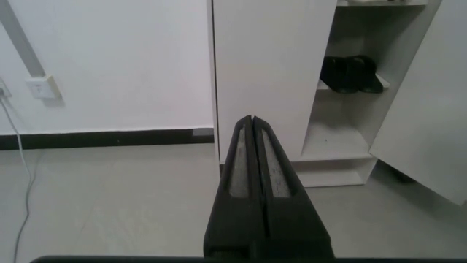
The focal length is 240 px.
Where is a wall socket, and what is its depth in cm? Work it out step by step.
Position in the image: (44, 87)
Edges: (41, 77), (45, 98)
Apparent span = √((45 − 41)² + (98 − 77)²) = 21 px
Real span ≈ 6.7 cm
Depth = focal length × real span / apparent span = 240 × 6.7 / 21 = 76.6 cm
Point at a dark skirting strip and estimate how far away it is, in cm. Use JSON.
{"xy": [109, 137], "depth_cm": 89.8}
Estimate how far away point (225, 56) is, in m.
0.48
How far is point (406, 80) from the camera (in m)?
0.57
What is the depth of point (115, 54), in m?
0.73
